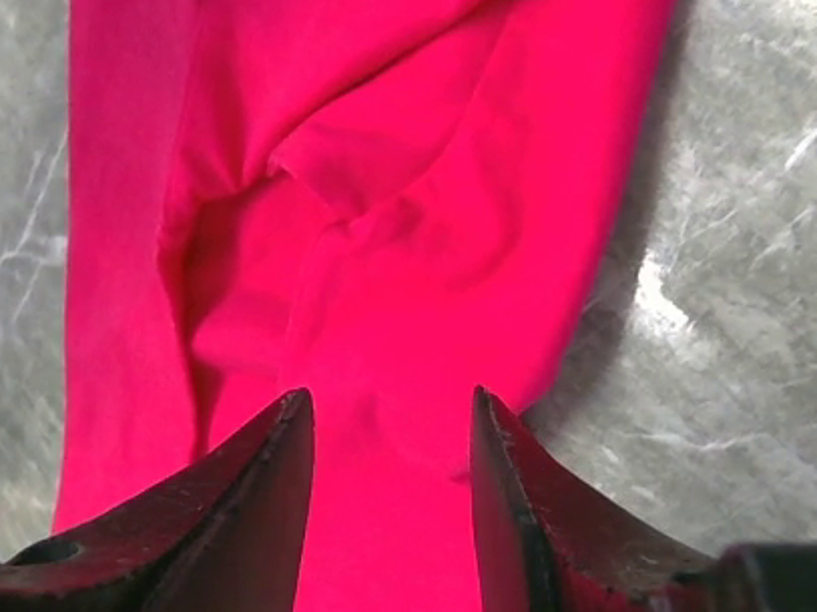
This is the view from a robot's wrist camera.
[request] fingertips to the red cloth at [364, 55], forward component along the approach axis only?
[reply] 10.5 cm
